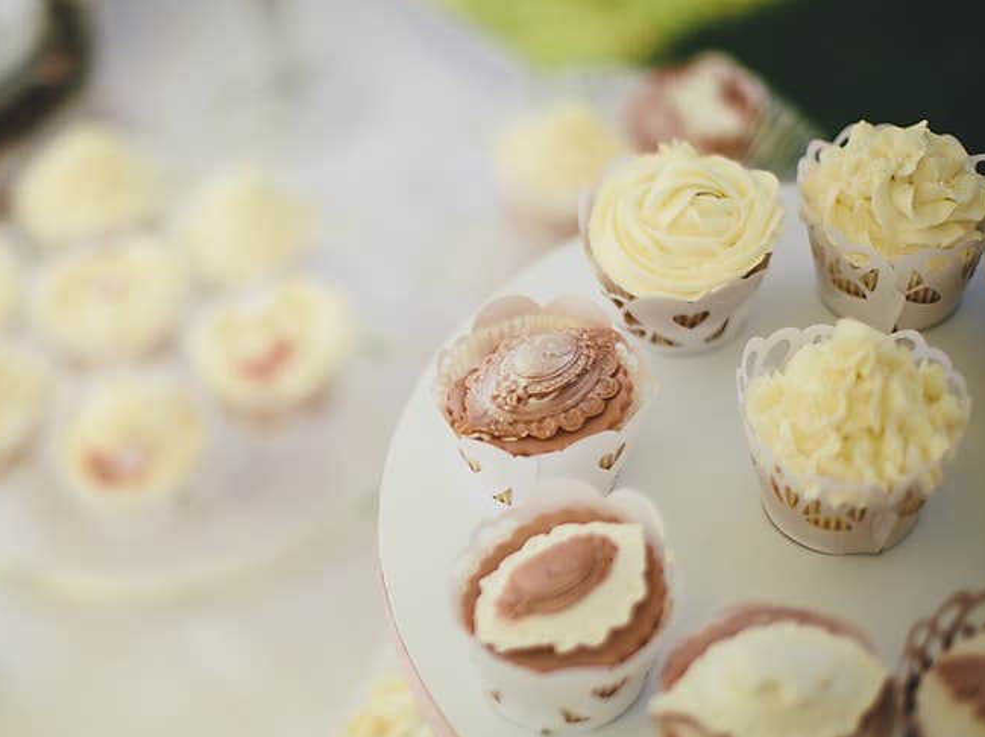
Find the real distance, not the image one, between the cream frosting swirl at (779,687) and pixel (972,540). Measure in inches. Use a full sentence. The estimated distance from pixel (972,540) to the cream frosting swirl at (779,687) is 4.1 inches.
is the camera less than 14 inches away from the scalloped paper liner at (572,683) Nope
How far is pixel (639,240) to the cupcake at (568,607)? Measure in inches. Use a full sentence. The segment joining pixel (639,240) and the cupcake at (568,607) has a length of 5.7 inches.
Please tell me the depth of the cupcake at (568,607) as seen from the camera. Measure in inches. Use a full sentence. From the viewpoint of this photo, the cupcake at (568,607) is 25.1 inches away.
